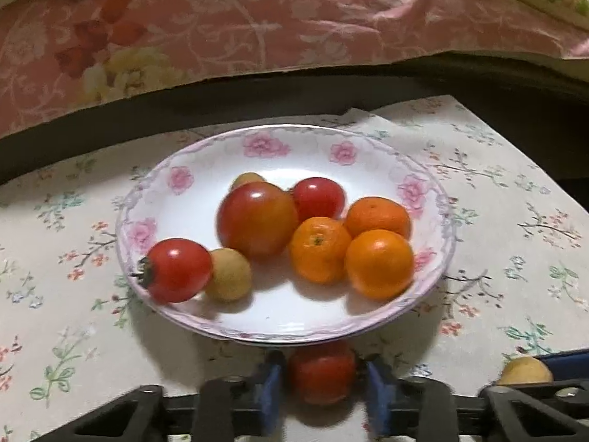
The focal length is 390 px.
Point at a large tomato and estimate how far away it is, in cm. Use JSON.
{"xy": [258, 215], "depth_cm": 17.7}
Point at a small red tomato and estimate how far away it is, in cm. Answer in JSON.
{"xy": [175, 269], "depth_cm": 14.2}
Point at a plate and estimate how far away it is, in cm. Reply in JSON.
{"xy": [178, 199], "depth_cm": 22.0}
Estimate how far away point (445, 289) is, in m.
0.20
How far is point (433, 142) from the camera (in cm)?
30.4
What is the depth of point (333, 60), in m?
0.29
